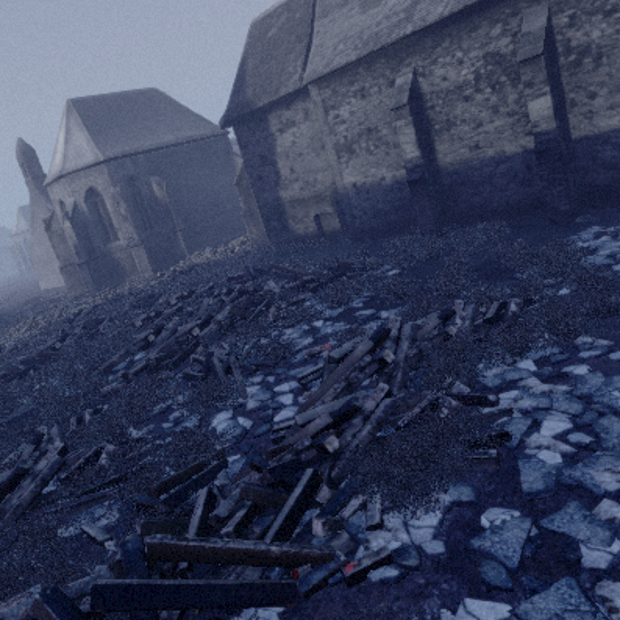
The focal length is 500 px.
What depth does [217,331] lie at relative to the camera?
1354cm

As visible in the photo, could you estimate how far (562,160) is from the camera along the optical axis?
14489 millimetres

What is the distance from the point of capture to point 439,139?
17.5 meters

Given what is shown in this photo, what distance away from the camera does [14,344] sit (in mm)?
20268

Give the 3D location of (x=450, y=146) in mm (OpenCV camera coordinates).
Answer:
(4805, -5740, 17356)

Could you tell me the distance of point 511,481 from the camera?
5.85m

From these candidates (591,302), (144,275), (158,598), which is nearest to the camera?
(158,598)

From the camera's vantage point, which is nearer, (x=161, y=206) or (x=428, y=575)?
(x=428, y=575)

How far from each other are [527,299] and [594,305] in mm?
1443

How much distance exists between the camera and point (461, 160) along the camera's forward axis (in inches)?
682

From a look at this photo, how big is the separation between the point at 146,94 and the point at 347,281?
1071 inches

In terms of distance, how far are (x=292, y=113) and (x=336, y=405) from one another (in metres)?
17.6

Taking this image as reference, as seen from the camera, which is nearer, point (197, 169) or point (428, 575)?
point (428, 575)

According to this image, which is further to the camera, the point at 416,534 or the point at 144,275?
the point at 144,275

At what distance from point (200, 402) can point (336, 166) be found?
13912mm

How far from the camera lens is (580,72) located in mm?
14159

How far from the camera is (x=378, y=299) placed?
526 inches

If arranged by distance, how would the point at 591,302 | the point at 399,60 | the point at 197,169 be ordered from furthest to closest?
1. the point at 197,169
2. the point at 399,60
3. the point at 591,302

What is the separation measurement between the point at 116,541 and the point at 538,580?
4.84 metres

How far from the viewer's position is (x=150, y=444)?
8.66 m

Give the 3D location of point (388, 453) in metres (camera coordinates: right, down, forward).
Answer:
(0.91, 1.71, 6.32)

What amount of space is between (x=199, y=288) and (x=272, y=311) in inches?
259

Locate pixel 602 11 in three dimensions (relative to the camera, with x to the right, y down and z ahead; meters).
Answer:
(7.66, -7.92, 13.27)
